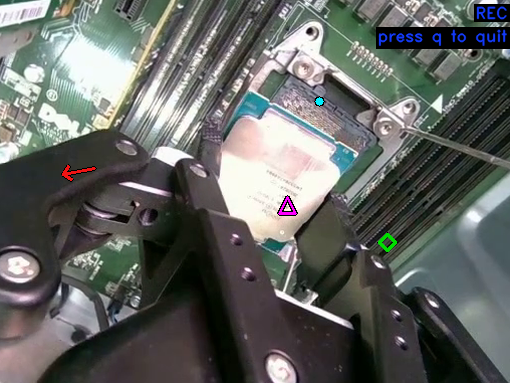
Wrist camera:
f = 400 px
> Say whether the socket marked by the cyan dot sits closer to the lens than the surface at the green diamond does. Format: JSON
{"answer": true}
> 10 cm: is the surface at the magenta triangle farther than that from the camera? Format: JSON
{"answer": true}
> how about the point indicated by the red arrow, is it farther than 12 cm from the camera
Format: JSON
{"answer": false}
